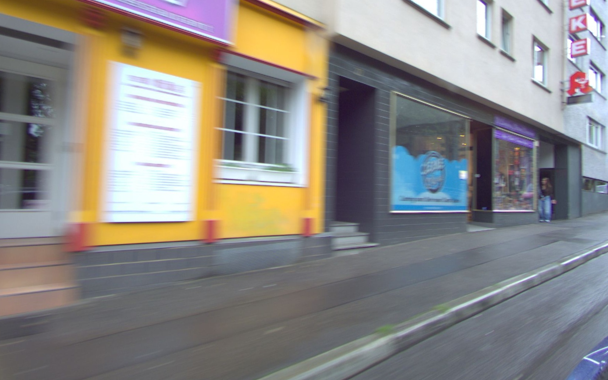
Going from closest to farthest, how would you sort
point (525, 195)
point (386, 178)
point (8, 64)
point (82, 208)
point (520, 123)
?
point (82, 208) < point (8, 64) < point (386, 178) < point (520, 123) < point (525, 195)

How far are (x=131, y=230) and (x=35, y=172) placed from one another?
161cm

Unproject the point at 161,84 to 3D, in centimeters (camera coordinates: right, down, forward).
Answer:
(-170, -122, 431)

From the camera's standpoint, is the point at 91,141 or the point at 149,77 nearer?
the point at 91,141

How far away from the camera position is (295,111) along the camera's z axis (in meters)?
6.02

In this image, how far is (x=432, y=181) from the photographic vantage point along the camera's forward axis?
26.9ft

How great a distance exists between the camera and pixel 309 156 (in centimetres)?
575

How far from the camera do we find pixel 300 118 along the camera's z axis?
233 inches

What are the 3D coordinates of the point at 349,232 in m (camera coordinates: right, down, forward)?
(0.89, 0.79, 7.10)

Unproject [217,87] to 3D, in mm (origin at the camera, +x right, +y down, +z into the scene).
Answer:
(-1132, -1283, 4722)

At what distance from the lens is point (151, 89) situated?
4255 millimetres

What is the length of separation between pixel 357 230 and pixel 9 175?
18.2ft

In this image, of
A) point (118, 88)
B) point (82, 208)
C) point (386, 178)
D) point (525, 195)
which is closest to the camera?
point (82, 208)

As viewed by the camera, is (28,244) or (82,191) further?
(28,244)

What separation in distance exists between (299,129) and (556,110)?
11.5 metres

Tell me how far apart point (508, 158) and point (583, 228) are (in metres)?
3.45

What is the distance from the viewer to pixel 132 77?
4.09 meters

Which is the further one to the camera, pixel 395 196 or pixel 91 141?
pixel 395 196

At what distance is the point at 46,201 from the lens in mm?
4585

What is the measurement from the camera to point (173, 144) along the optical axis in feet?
14.4

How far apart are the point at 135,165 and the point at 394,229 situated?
5017mm

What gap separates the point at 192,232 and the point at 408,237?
15.2 ft

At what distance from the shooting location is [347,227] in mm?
7132
